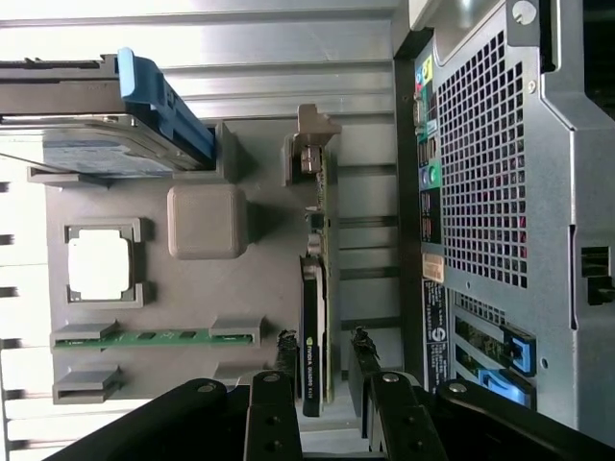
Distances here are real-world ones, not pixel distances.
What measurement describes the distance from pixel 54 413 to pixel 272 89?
304mm

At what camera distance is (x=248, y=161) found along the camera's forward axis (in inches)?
11.21

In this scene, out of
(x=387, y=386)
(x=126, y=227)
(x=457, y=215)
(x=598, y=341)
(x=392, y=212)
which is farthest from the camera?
(x=392, y=212)

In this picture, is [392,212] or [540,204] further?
[392,212]

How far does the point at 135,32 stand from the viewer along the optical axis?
0.284m

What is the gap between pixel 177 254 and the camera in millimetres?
146

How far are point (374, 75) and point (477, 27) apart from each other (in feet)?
0.368

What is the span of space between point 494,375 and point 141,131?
0.184 metres

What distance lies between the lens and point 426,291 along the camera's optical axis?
0.277 meters

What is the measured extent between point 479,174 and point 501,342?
0.082m

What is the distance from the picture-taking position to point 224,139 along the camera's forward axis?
0.809 feet

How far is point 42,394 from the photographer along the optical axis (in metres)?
0.292

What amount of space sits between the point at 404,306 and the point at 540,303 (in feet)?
0.465

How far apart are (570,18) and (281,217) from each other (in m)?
0.200

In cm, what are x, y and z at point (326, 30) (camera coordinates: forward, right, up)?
(28.7, 1.5, 15.6)

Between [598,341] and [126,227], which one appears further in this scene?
[126,227]

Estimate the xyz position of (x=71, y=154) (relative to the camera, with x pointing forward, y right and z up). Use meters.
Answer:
(0.187, -0.117, 0.040)

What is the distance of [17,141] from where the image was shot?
0.158m

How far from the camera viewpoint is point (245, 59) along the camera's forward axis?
28.6 cm

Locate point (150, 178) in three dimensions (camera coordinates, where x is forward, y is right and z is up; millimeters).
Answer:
(279, -116, 42)

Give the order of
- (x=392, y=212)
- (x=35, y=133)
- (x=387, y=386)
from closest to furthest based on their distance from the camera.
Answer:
1. (x=387, y=386)
2. (x=35, y=133)
3. (x=392, y=212)

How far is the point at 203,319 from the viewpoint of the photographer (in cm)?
28.5

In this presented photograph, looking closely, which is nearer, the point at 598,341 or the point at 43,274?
the point at 598,341
